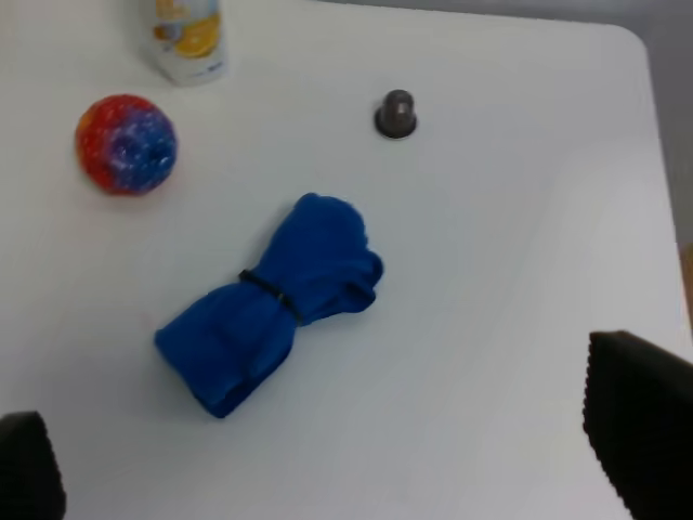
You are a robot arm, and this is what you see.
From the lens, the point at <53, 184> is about 46.8 centimetres away.
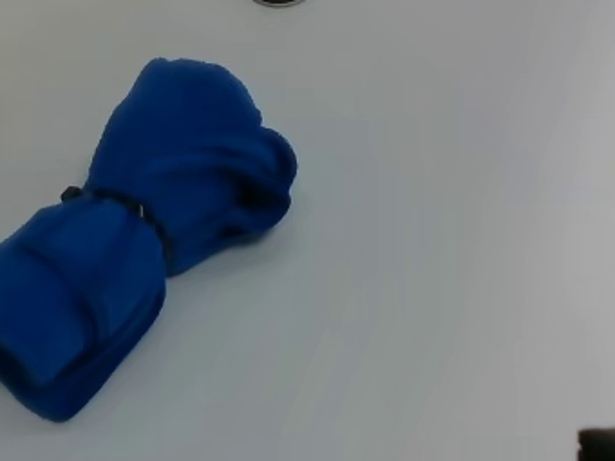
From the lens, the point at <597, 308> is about 43.4 centimetres away.
